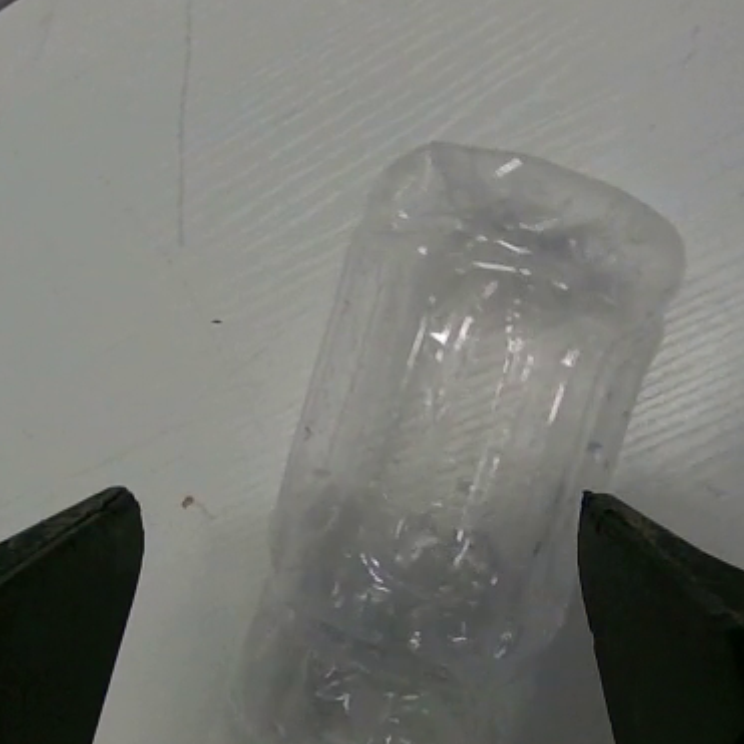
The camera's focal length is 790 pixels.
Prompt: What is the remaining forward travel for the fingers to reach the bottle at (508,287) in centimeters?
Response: 7.2 cm

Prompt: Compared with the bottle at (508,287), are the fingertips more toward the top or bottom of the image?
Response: bottom

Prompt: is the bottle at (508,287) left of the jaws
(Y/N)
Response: N

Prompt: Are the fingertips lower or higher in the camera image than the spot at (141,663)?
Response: higher

